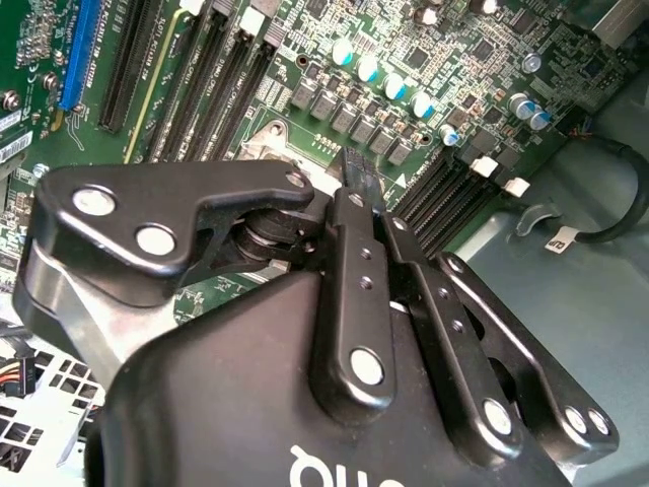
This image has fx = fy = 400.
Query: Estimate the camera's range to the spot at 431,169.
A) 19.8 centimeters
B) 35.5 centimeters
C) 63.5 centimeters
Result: A
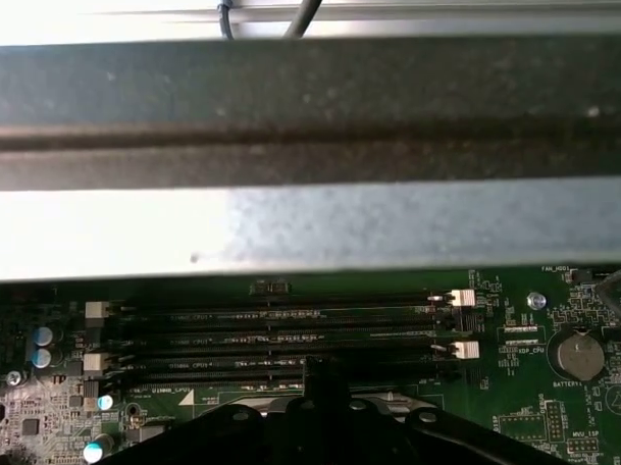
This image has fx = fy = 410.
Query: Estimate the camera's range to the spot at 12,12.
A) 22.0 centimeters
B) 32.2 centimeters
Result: A
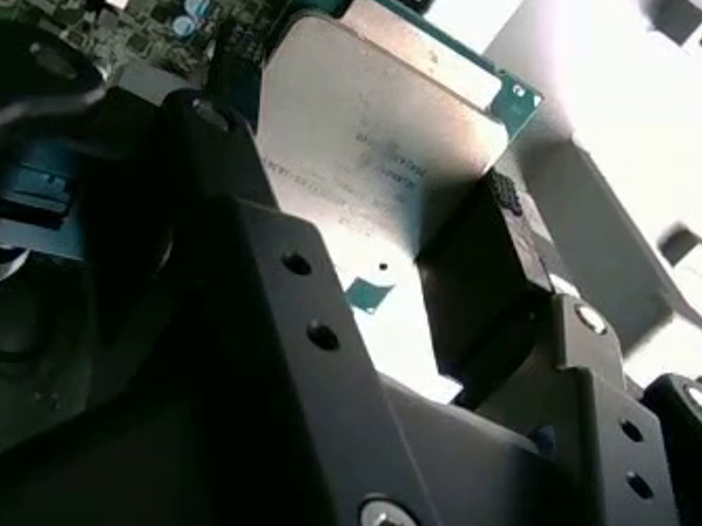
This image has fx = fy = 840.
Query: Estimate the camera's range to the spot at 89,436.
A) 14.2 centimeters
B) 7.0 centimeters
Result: B
